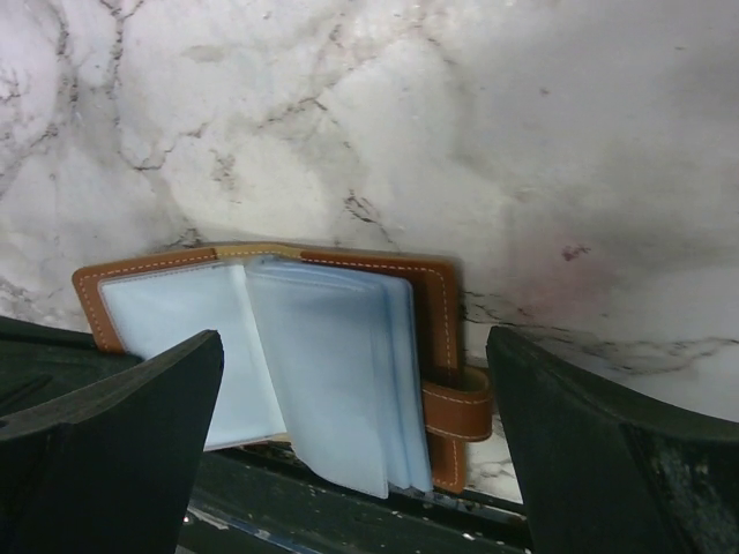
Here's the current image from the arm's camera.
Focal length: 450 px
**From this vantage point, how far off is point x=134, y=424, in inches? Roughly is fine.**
4

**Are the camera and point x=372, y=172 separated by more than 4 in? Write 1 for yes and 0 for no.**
1

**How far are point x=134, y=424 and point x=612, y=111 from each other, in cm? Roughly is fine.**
13

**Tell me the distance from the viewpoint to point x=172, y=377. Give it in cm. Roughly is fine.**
11

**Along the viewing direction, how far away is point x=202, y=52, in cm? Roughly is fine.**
16

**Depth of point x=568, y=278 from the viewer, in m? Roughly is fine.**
0.13

